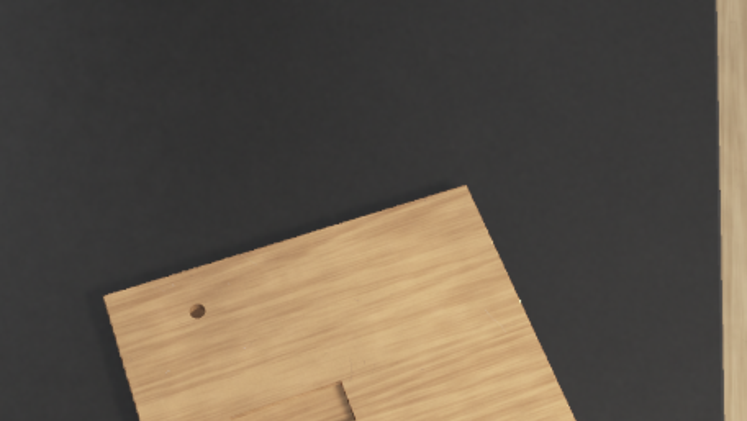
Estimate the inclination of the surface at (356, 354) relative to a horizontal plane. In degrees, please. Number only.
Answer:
0
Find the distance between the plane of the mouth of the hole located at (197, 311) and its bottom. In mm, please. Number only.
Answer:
6
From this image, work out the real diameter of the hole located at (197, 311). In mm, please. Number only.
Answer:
7
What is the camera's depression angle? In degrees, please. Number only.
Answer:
62
